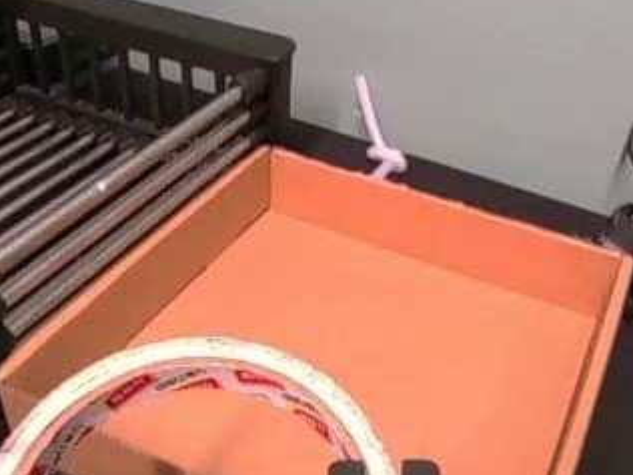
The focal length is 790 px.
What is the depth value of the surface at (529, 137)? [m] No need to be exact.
It's about 0.47 metres away.
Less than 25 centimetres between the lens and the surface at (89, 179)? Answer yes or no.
No.
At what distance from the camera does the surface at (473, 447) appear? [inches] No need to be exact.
The surface at (473, 447) sits about 12 inches away.
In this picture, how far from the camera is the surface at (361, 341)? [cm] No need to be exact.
Estimated at 36 centimetres.
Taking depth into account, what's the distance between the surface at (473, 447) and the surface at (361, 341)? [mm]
About 75 millimetres apart.
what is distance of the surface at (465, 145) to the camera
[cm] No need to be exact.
Maybe 50 centimetres.
